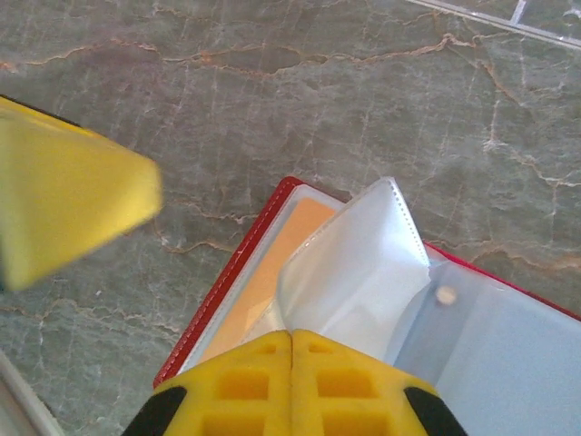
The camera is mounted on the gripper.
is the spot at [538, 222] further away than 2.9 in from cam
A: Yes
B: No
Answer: A
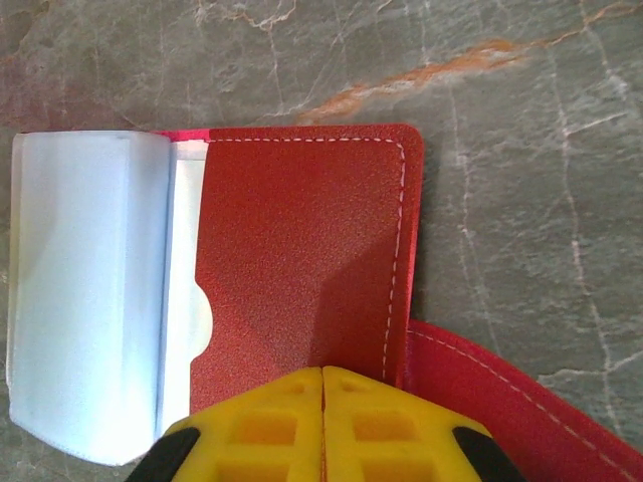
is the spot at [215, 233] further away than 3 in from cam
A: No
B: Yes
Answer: B
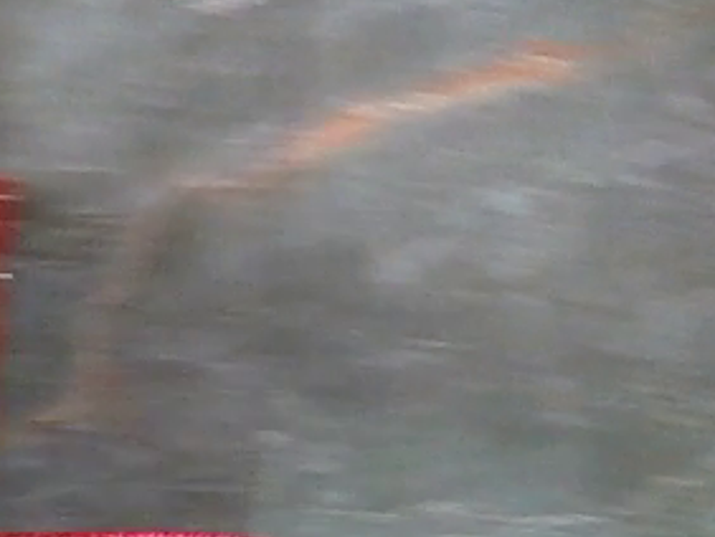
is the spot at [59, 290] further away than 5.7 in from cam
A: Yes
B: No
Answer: A
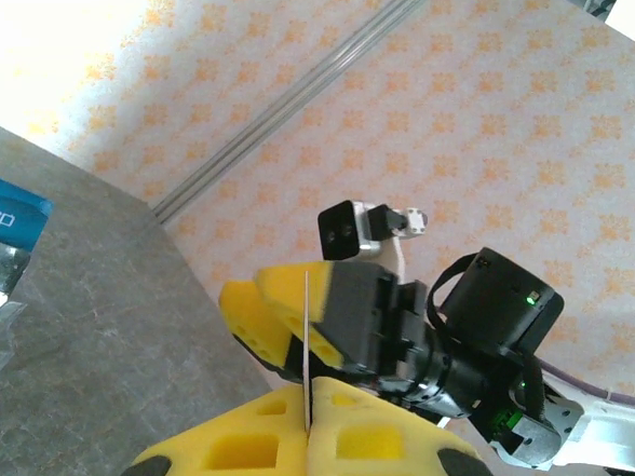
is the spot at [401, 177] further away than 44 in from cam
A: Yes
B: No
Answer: B
